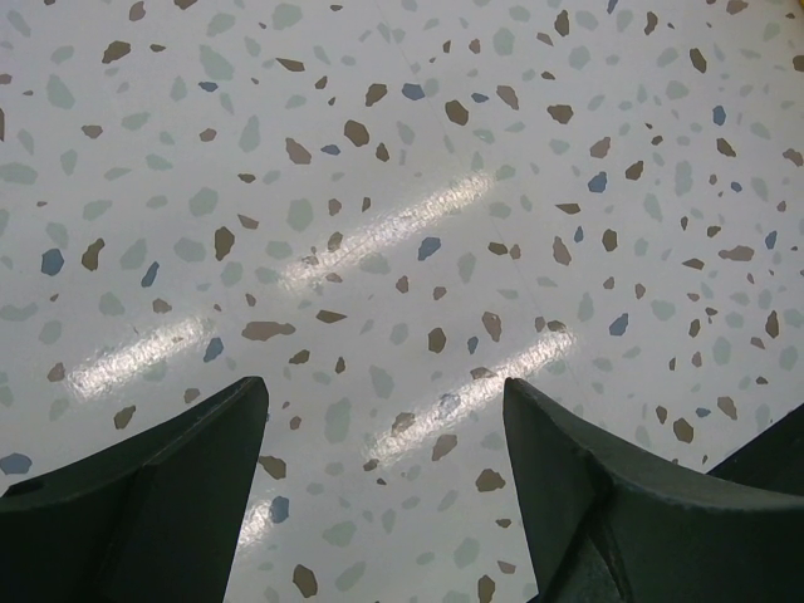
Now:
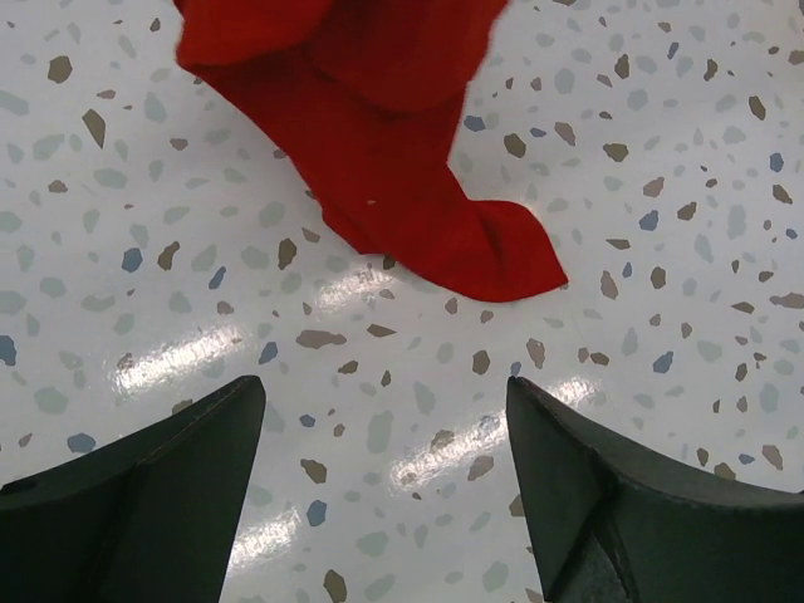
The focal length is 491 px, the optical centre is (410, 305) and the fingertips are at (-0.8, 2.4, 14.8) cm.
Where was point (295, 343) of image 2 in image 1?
[241, 337]
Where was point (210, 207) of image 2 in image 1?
[135, 199]
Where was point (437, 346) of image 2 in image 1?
[391, 327]
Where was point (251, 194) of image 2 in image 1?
[179, 181]
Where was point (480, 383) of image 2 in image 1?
[437, 362]
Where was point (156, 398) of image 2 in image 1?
[95, 408]
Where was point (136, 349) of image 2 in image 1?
[67, 358]
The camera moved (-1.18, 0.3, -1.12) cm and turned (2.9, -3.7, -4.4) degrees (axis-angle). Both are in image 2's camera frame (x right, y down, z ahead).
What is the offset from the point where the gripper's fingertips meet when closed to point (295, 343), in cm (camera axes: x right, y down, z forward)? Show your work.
Same point in image 1: (241, 337)
Lens distortion: small
Corrected for the turn = (241, 337) rotated by (-2.9, 3.7, 4.4) degrees = (272, 349)
Parallax in x = 272 − 295 = -23 px
Pixels from centre = 272 − 410 = -138 px
Depth = (focal length × move right − pixels from centre × move ahead) ÷ parallax = (491 × (-1.18) − (-138) × (-1.12)) ÷ (-23) = (-579.38 − 154.56) ÷ (-23) = -733.94 ÷ (-23) = 31.9 cm
Right of the camera = (x − centre x) × depth ÷ focal length = (295 − 410) × 31.9 ÷ 491 = -7.5 cm
Down from the camera = (y − centre y) × depth ÷ focal length = (343 − 305) × 31.9 ÷ 491 = 2.5 cm
Offset = (right, down, depth) − fingertips = (-7.5, 2.5, 31.9) − (-0.8, 2.4, 14.8) = (-6.7, 0.1, 17.1) cm
Between the fingers? no
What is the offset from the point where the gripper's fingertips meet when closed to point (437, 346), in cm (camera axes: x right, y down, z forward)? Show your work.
Same point in image 1: (391, 327)
Lens distortion: small
Corrected for the turn = (391, 327) rotated by (-2.9, 3.7, 4.4) degrees = (420, 352)
Parallax in x = 420 − 437 = -17 px
Pixels from centre = 420 − 410 = 10 px
Depth = (focal length × move right − pixels from centre × move ahead) ÷ parallax = (491 × (-1.18) − 10 × (-1.12)) ÷ (-17) = (-579.38 − (-11.2)) ÷ (-17) = -568.18 ÷ (-17) = 33.4 cm
Right of the camera = (x − centre x) × depth ÷ focal length = (437 − 410) × 33.4 ÷ 491 = 1.8 cm
Down from the camera = (y − centre y) × depth ÷ focal length = (346 − 305) × 33.4 ÷ 491 = 2.8 cm
Offset = (right, down, depth) − fingertips = (1.8, 2.8, 33.4) − (-0.8, 2.4, 14.8) = (2.6, 0.4, 18.6) cm
Between the fingers? no
